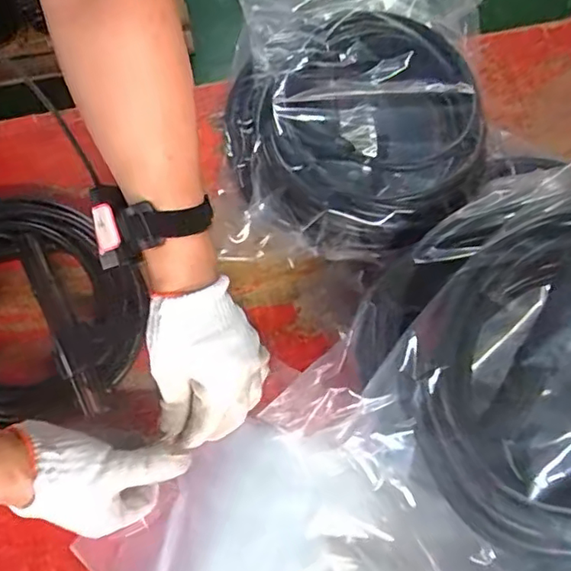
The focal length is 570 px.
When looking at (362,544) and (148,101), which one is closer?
(148,101)

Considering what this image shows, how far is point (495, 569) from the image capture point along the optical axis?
1.387 feet

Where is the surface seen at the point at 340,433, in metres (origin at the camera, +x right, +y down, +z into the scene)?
(0.043, 0.117, 0.446)

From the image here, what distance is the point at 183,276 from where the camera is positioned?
447 mm

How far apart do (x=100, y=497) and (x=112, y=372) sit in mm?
115

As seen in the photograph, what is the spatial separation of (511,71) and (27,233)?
0.58 metres

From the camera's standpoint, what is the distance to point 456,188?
532mm

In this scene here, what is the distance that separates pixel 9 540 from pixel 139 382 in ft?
0.59

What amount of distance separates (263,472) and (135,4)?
41.2cm

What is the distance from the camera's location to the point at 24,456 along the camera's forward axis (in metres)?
0.41

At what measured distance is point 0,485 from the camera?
0.40 metres

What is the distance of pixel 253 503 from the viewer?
533mm

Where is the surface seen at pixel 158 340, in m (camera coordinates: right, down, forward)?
(-0.104, 0.045, 0.459)

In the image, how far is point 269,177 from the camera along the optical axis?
534 millimetres

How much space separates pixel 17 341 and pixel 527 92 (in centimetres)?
63.4

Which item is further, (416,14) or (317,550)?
(416,14)

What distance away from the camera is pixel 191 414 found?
471 millimetres

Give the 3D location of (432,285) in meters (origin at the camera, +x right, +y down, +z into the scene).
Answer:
(0.117, 0.000, 0.457)

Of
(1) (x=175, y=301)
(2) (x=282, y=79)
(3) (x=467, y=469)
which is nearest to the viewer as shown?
(3) (x=467, y=469)

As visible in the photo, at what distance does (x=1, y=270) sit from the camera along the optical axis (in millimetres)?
580

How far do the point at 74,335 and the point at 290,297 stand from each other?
0.21 m

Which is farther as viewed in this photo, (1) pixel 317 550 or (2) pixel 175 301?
(1) pixel 317 550

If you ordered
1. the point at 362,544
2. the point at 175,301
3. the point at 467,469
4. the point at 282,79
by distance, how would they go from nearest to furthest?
the point at 467,469 → the point at 175,301 → the point at 362,544 → the point at 282,79
